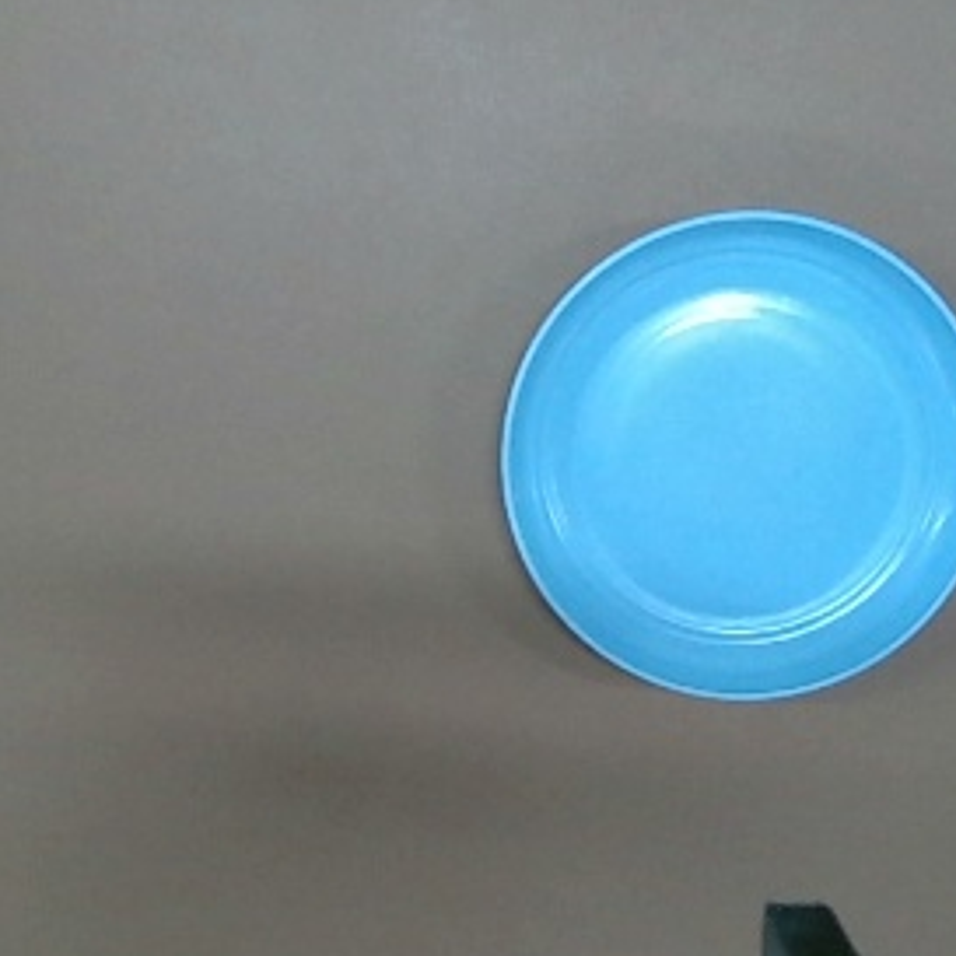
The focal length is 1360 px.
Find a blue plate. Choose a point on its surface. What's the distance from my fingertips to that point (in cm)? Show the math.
Where the fingertips would meet: at (366, 934), depth ≈ 16.4 cm
Blue plate: at (747, 425), depth ≈ 55.9 cm
Ahead = object depth - fingertip depth = 55.9 - 16.4 = 39.5 cm
Right of the fingertips ≈ 13.2 cm
Down from the fingertips ≈ -6.1 cm
Straight-line distance = sqrt(ahead^2 + right^2 + down^2) = sqrt(39.5^2 + 13.2^2 + (-6.1)^2) = 42.1 cm
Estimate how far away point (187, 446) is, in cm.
57.1
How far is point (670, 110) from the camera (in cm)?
55.4
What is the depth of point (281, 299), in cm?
56.4
